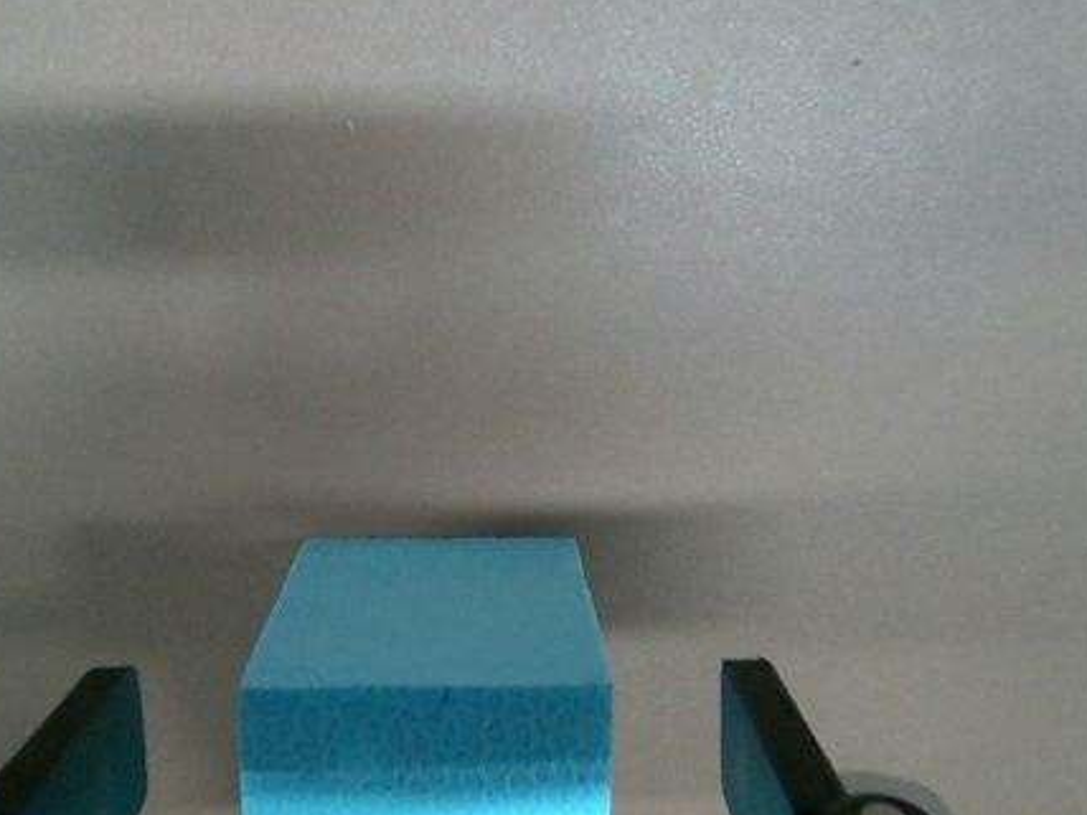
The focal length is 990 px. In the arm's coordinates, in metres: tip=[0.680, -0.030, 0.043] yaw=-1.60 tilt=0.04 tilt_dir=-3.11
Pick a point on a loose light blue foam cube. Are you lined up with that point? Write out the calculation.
Loose light blue foam cube: at (420, 732)
Where the gripper would land: (433, 674)
Offset right in the picture ~ -0.002 m
Offset up in the picture ~ -0.004 m
Picture right, in the arm's axes = (cos(yaw), sin(yaw)) = (cos(-1.60), sin(-1.60)) = (-0.029, -1.000)
Picture up, in the arm's axes = (-sin(yaw), cos(yaw)) = (1.000, -0.029)
Move = offset right * picture right + offset up * picture up = -0.002 * (-0.029, -1.000) + (-0.004) * (1.000, -0.029) = (-0.004, 0.002) m
New position = tip + move = (0.680, -0.030) + (-0.004, 0.002) = (0.676, -0.028) m
Distance to move = sqrt((-0.004)**2 + 0.002**2) = 0.004 m
Lined up (within 0.02 m)? 0.004 < 0.02, so yes
